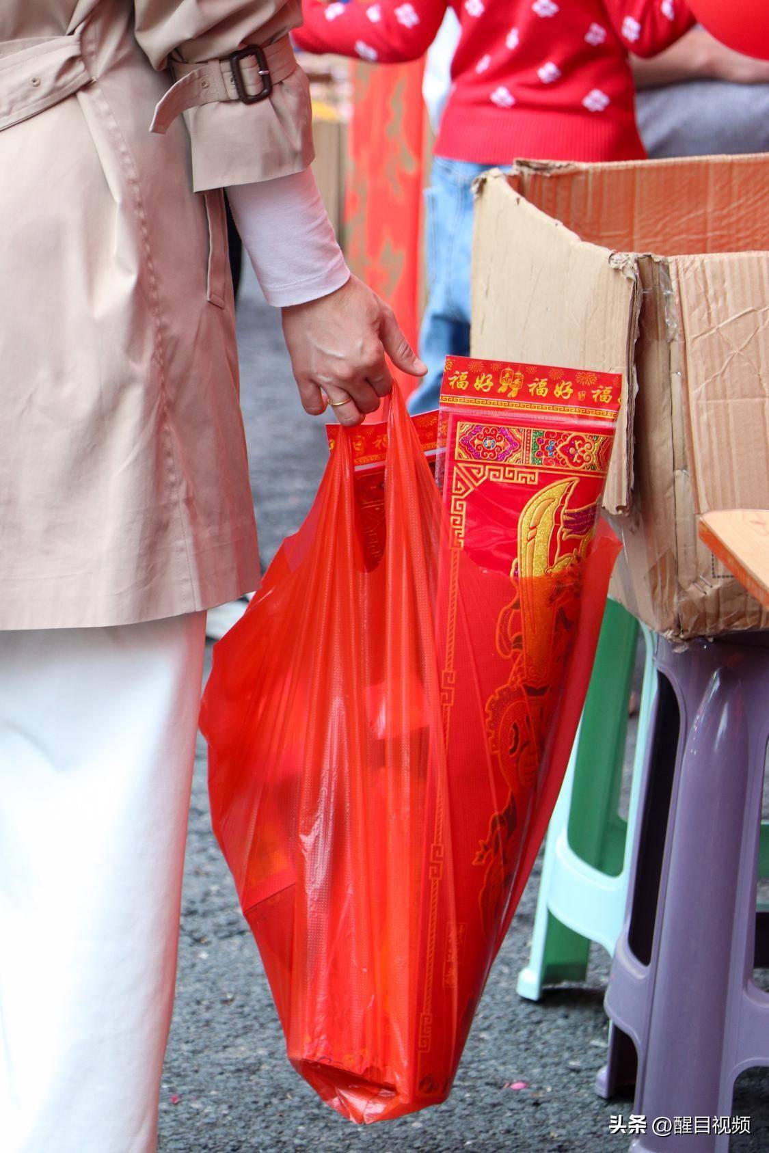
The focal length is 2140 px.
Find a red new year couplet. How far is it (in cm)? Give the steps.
Pixel: (386, 188)
Opposite edges: (384, 68), (405, 391)
Apparent span = sqrt((405 - 384)**2 + (391 - 68)**2) = 324 px
Actual span ~ 59.7 cm
Depth = focal length * actual span / apparent span = 2140 * 59.7 / 324 = 394.3 cm
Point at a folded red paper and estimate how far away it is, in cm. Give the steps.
Pixel: (409, 724)
Opposite edges: (323, 1093), (496, 367)
Apparent span = sqrt((496 - 323)**2 + (1093 - 367)**2) = 746 px
Actual span ~ 55.9 cm
Depth = focal length * actual span / apparent span = 2140 * 55.9 / 746 = 160.4 cm
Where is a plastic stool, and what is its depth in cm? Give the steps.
Pixel: (590, 819)
Opposite edges: (535, 998), (629, 615)
Apparent span = sqrt((629 - 535)**2 + (998 - 615)**2) = 394 px
Actual span ~ 37.7 cm
Depth = focal length * actual span / apparent span = 2140 * 37.7 / 394 = 204.8 cm
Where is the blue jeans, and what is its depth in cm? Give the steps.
Pixel: (445, 273)
Opposite edges: (434, 407), (456, 160)
Apparent span = sqrt((456 - 434)**2 + (407 - 160)**2) = 248 px
Actual span ~ 31.7 cm
Depth = focal length * actual span / apparent span = 2140 * 31.7 / 248 = 273.5 cm
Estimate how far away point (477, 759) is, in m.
1.584
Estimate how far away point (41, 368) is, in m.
1.434
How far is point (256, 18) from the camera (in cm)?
144.8
